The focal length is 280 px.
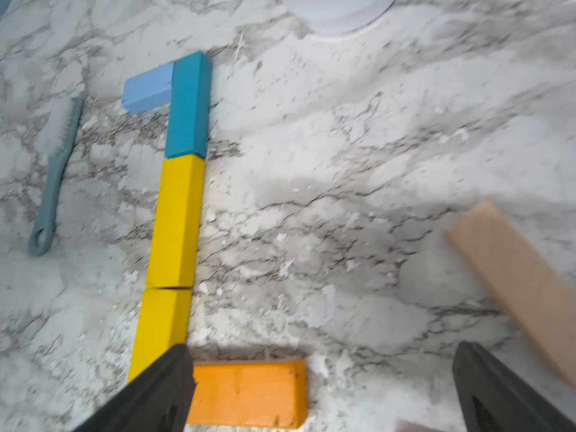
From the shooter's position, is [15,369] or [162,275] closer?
[162,275]

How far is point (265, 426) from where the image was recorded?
15.0cm

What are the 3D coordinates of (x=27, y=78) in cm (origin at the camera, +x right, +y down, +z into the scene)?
(-34.2, -17.2, 40.1)

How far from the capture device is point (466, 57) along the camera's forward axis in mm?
158

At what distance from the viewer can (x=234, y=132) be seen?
226mm

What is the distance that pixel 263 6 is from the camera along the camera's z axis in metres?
0.246

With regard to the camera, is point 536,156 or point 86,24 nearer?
point 536,156

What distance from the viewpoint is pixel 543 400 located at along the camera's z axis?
6.2 cm

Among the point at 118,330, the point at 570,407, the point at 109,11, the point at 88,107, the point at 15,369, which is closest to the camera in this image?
the point at 570,407

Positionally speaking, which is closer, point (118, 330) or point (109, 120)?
point (118, 330)

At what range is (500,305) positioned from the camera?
0.127 meters

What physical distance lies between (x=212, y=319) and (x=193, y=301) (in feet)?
0.070

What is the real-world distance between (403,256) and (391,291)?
19 mm

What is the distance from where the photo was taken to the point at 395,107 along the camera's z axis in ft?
0.563

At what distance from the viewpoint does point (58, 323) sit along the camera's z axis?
0.259 meters

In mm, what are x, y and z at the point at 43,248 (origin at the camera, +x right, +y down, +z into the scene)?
(-228, 28, 289)

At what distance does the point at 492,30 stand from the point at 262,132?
16.4 centimetres

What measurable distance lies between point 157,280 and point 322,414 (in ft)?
0.436

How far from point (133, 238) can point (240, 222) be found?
0.342ft

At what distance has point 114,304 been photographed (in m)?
0.238

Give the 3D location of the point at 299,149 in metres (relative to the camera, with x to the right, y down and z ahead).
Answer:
(0.009, -0.044, 0.196)

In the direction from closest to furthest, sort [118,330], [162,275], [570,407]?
[570,407]
[162,275]
[118,330]
